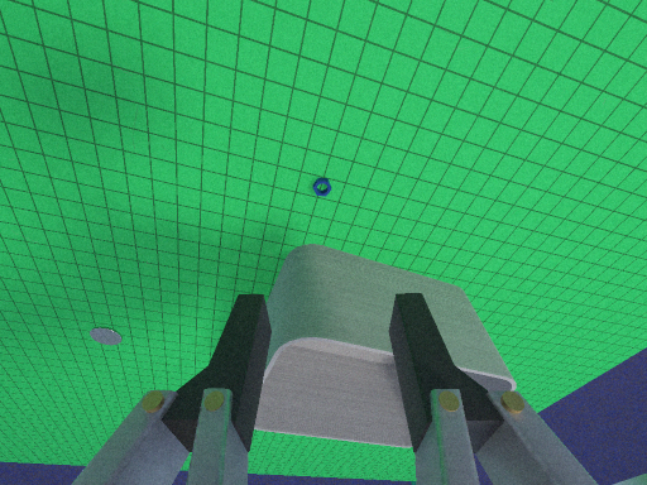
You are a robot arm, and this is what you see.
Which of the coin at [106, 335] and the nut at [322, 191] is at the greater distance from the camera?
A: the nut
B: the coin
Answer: B: the coin
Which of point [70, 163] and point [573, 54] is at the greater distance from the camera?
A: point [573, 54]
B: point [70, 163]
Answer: B: point [70, 163]
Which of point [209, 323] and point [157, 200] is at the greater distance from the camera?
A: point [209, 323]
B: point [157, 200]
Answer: A: point [209, 323]
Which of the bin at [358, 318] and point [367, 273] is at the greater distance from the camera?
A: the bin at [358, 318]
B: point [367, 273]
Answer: B: point [367, 273]
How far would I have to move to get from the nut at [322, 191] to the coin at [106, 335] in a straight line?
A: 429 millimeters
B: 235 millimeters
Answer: B: 235 millimeters
